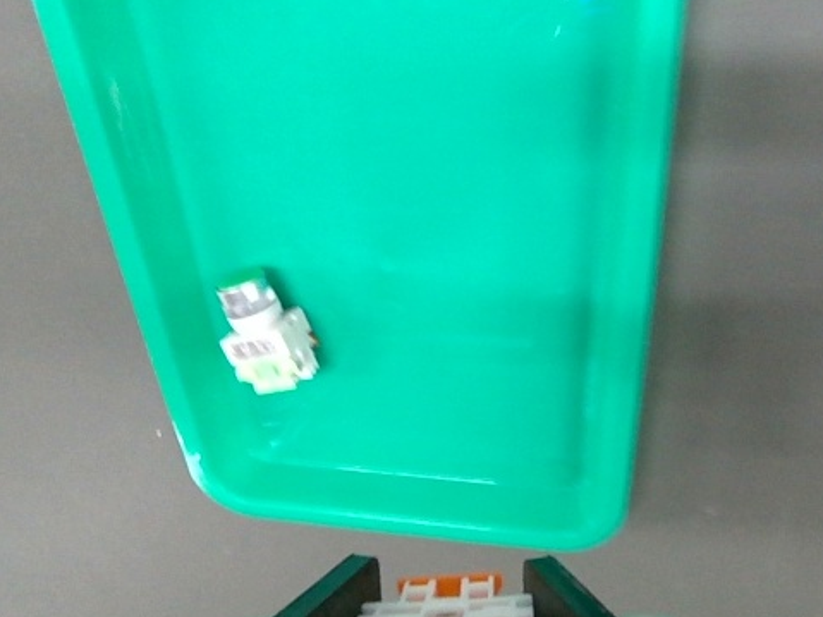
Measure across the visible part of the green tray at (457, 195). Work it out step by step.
Physical span ≈ 26.2 cm
Edges: (112, 244), (658, 244)
Apparent span = 658 − 112 = 546 px
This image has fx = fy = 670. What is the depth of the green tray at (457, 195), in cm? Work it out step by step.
Distance from the camera = focal length × physical span / apparent span = 670 × 26.2 / 546 = 32.2 cm
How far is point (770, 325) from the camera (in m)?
0.329
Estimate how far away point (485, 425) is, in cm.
38.6
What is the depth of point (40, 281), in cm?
38.5
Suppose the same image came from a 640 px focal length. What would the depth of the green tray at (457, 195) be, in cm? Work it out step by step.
Distance from the camera = focal length × physical span / apparent span = 640 × 26.2 / 546 = 30.7 cm
